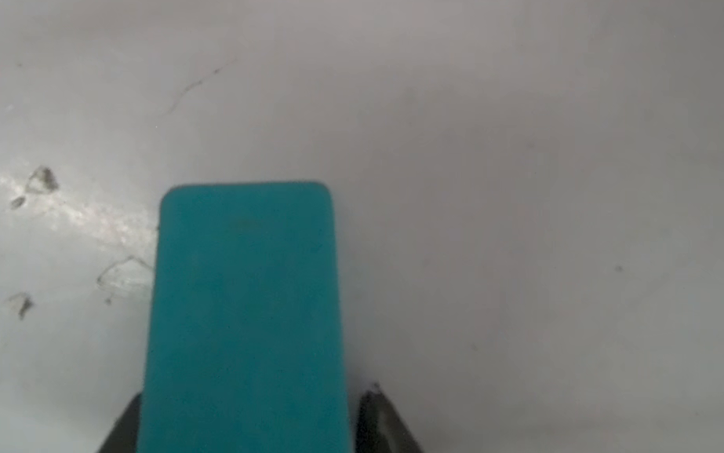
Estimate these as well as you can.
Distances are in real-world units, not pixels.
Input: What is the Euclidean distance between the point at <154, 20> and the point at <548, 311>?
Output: 3.3 inches.
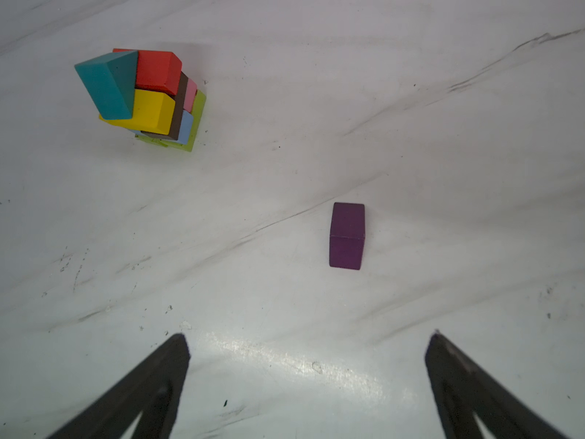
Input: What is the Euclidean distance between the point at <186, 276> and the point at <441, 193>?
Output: 10.4 inches.
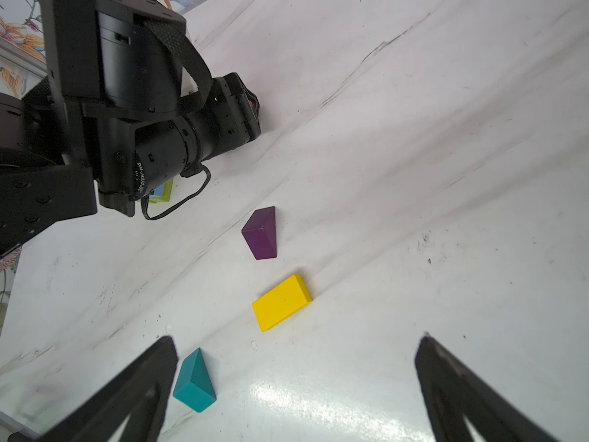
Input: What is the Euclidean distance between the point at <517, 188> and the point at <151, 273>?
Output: 17.5 inches.
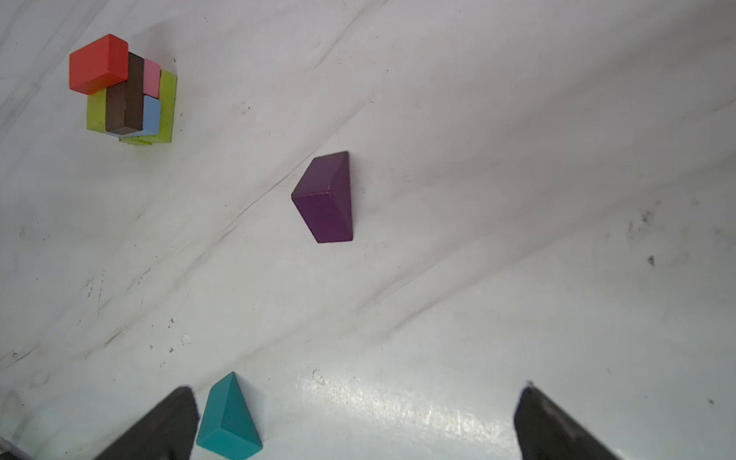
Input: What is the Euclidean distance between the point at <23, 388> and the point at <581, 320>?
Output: 24.7 inches.
